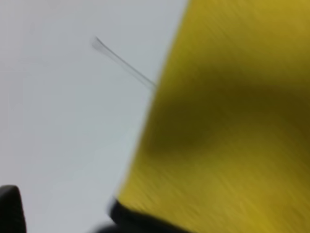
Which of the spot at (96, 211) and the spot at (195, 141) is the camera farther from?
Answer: spot at (96, 211)
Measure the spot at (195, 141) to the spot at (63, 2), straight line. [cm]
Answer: 11.2
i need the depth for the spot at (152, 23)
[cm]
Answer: 19.4
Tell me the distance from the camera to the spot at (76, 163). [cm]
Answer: 22.0
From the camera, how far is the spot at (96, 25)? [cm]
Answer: 20.9
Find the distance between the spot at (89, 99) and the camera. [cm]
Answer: 21.4
